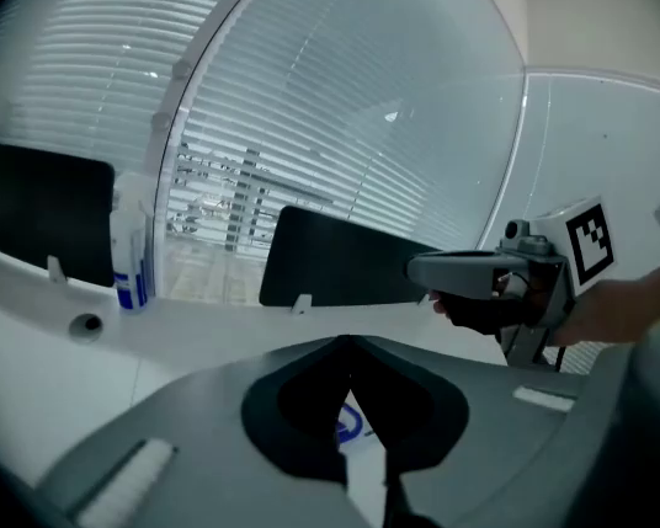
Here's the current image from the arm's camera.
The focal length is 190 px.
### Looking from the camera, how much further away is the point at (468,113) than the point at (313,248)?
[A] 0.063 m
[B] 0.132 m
A

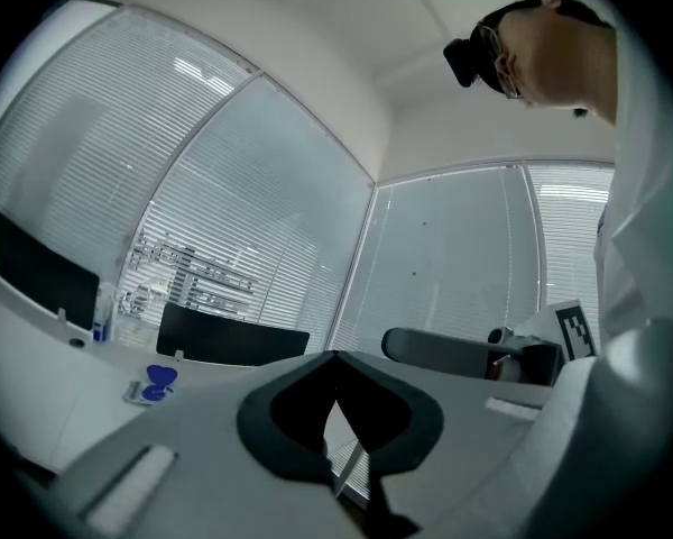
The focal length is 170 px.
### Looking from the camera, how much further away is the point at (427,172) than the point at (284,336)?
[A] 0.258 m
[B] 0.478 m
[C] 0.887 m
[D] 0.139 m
A

